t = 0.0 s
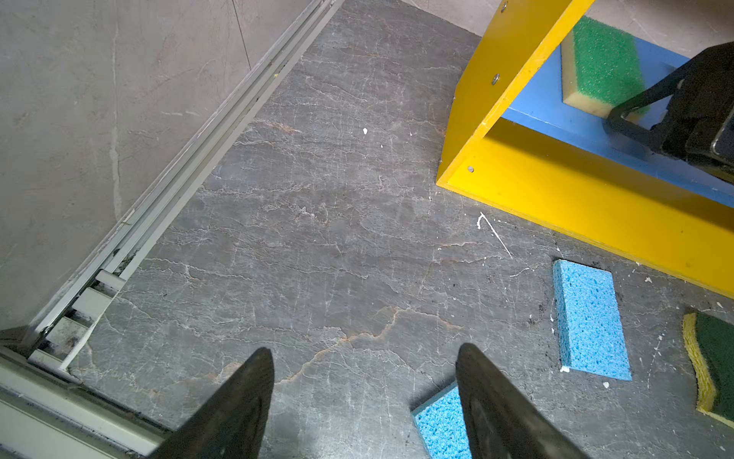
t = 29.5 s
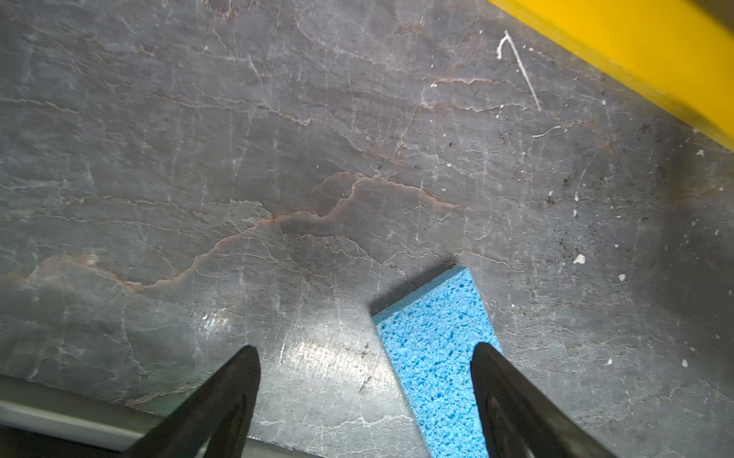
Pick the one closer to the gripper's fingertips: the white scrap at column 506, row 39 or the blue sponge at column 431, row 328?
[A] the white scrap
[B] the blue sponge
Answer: B
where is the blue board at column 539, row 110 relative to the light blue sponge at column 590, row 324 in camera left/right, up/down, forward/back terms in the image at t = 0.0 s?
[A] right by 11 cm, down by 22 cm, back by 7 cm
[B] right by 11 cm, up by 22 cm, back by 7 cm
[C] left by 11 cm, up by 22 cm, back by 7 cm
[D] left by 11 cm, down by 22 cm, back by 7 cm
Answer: C
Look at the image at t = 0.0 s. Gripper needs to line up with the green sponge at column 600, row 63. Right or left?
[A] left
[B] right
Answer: B
